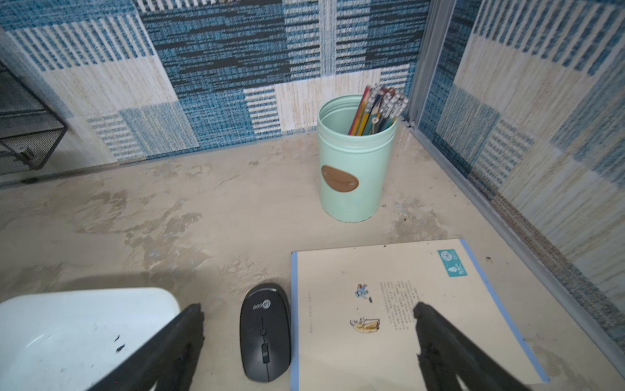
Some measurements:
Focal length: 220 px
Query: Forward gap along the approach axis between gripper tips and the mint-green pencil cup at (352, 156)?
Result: 207 mm
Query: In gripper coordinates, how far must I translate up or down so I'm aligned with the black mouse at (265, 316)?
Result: 148 mm down
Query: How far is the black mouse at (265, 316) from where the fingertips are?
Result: 190 mm
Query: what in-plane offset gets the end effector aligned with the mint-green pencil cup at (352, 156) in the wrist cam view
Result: 54 mm to the right and 2 mm up
